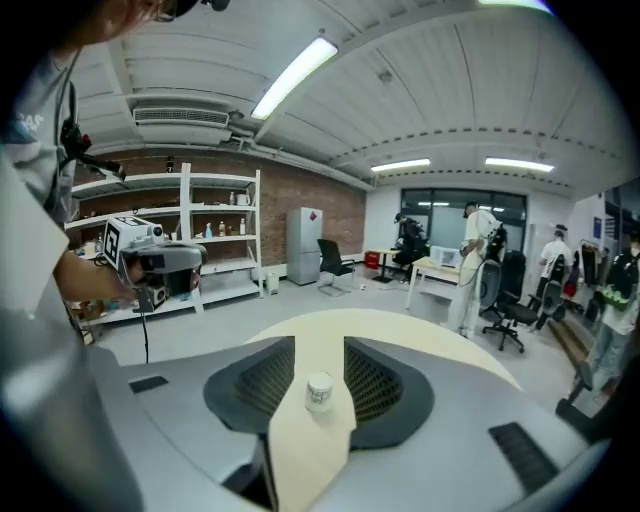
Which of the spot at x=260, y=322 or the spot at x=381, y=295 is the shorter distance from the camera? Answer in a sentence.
Of the spot at x=260, y=322 and the spot at x=381, y=295, the shallower in depth is the spot at x=260, y=322.

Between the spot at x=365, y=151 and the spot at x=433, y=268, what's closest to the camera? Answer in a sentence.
When the spot at x=365, y=151 and the spot at x=433, y=268 are compared by distance to the camera, the closer is the spot at x=433, y=268.

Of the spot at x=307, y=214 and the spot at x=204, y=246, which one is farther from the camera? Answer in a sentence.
In this photo, of the spot at x=204, y=246 and the spot at x=307, y=214, the more distant one is the spot at x=307, y=214.

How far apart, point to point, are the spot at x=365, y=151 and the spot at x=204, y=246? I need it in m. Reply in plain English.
Straight-line distance, the spot at x=365, y=151 to the spot at x=204, y=246: 3.25 m.

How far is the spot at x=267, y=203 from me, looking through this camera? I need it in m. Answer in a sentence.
The camera's distance to the spot at x=267, y=203 comes out to 2.51 m.

